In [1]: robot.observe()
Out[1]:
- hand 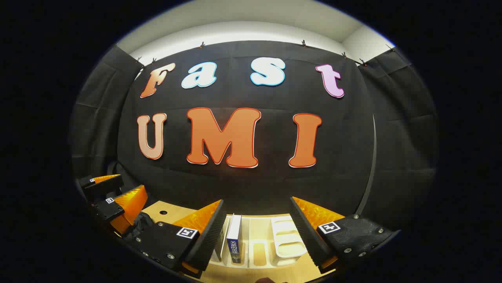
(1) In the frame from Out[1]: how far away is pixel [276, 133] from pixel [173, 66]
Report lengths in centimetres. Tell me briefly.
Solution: About 82.3 cm, straight-line.
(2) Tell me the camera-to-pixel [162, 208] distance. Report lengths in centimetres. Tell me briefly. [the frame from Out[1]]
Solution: Somewhere near 57.1 cm.
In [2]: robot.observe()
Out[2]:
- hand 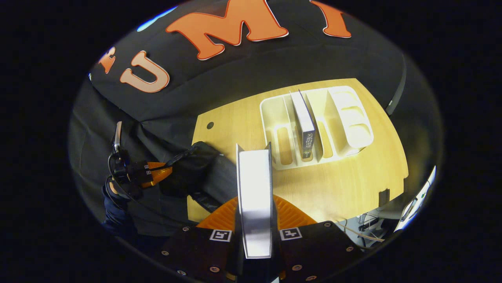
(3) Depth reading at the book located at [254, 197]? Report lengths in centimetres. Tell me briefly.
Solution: Depth: 11.3 cm.
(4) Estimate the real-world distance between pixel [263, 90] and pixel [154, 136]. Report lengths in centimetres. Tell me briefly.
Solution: Somewhere around 91.0 cm.
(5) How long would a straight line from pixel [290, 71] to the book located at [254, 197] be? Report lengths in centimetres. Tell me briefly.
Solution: About 61.5 cm apart.
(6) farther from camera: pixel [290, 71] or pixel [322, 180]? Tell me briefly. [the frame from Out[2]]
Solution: Pixel [290, 71] is further.
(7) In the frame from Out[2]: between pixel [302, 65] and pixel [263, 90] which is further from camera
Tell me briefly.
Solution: Pixel [263, 90] sits farther back.
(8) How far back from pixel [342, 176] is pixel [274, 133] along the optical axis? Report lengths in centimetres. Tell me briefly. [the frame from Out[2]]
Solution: Around 17.0 cm, I think.
